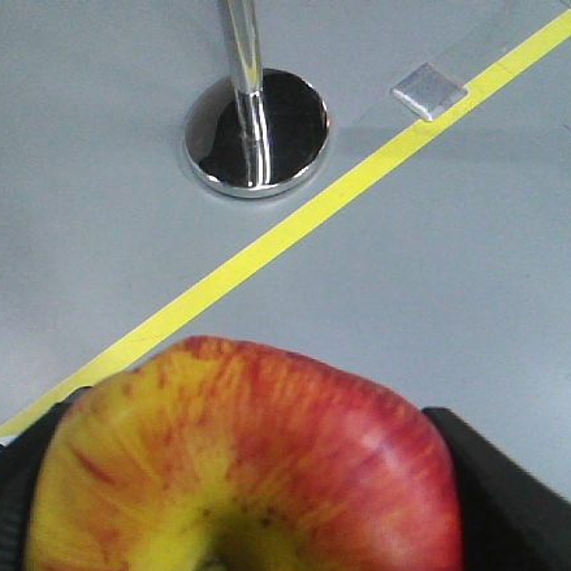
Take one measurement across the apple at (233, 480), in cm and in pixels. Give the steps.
Actual span: about 6.1 cm
Opposite edges: (38, 480), (453, 480)
Span in pixels = 453 - 38 = 415 px
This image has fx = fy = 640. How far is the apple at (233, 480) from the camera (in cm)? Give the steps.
Distance = focal length * actual span / span in pixels = 640 * 6.1 / 415 = 9.4 cm
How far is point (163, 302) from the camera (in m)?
1.249
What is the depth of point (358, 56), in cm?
146.4
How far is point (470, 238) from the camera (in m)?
1.241
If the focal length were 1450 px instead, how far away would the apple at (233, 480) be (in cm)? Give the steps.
Distance = focal length * actual span / span in pixels = 1450 * 6.1 / 415 = 21.3 cm
